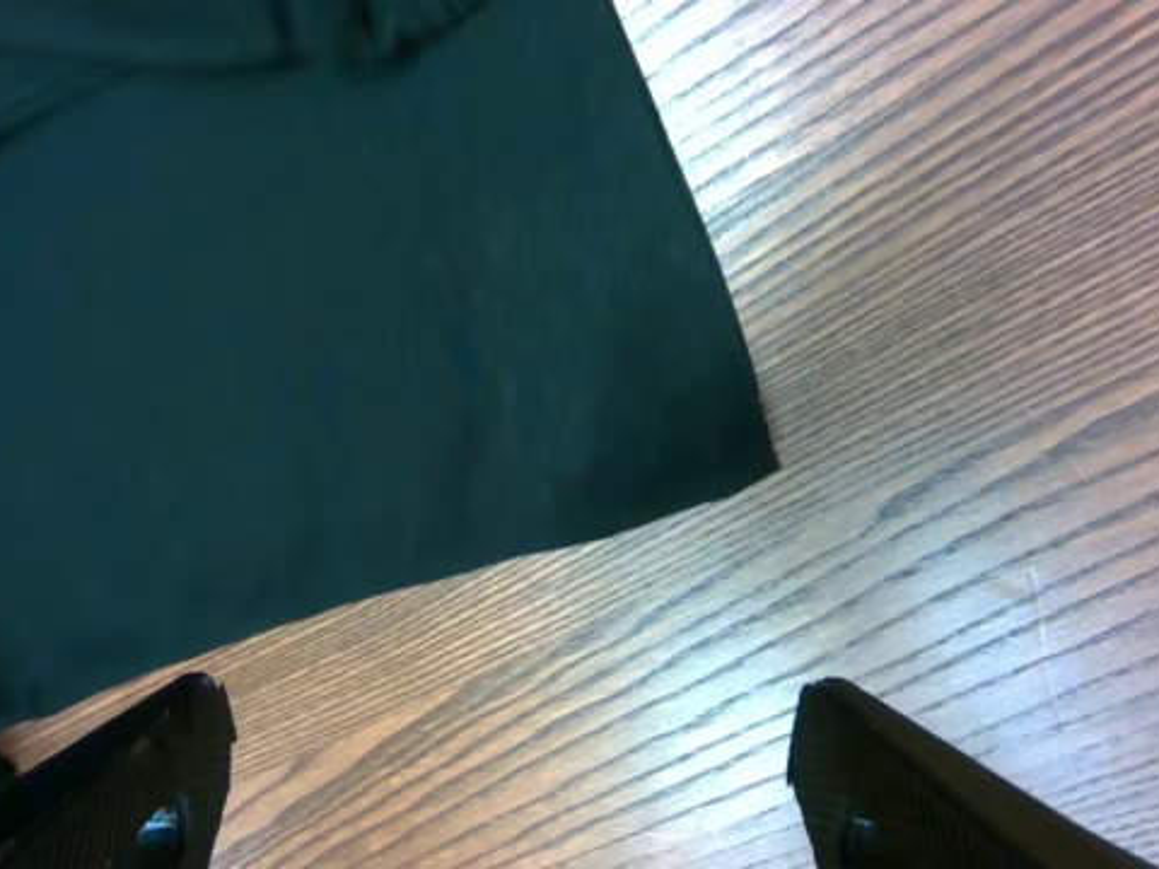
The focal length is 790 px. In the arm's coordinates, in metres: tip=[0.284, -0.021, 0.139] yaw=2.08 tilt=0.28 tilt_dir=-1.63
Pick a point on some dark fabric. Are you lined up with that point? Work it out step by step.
Dark fabric: at (245, 339)
Going straight down, the gripper lands at: (629, 416)
Error right in the image ≈ -0.129 m
Error up in the image ≈ 0.017 m
Image right, in the arm's axes = (cos(yaw), sin(yaw)) = (cos(2.08), sin(2.08)) = (-0.487, 0.873)
Image up, in the arm's axes = (-sin(yaw), cos(yaw)) = (-0.873, -0.487)
Move = error right · image right + error up · image up = -0.129 · (-0.487, 0.873) + 0.017 · (-0.873, -0.487) = (0.048, -0.121) m
Goal = tip + move = (0.284, -0.021) + (0.048, -0.121) = (0.332, -0.142) m
Distance to move = √(0.048² + (-0.121)²) = 0.130 m
Lined up (within 0.02 m)? 0.130 ≥ 0.02, so no
